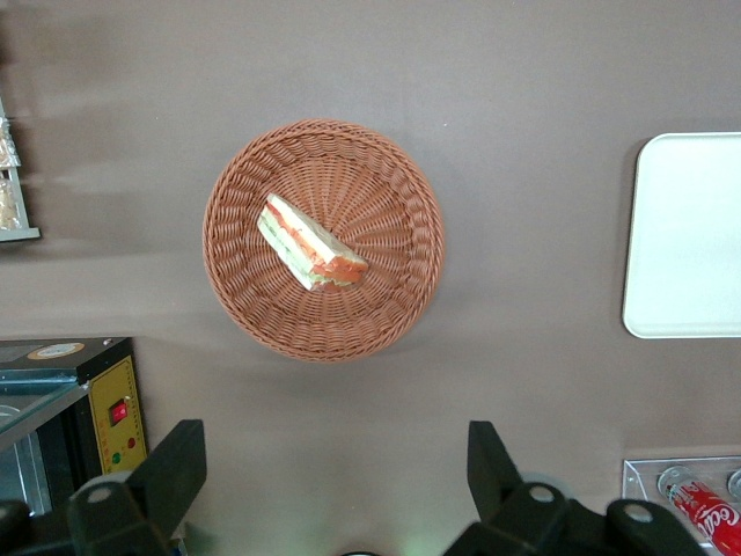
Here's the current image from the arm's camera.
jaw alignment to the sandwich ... Left: 5.5 centimeters / up: 4.1 centimeters.
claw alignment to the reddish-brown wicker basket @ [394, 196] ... Right: 4.1 centimeters / up: 9.4 centimeters.
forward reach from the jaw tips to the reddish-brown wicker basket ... 42.8 centimeters.
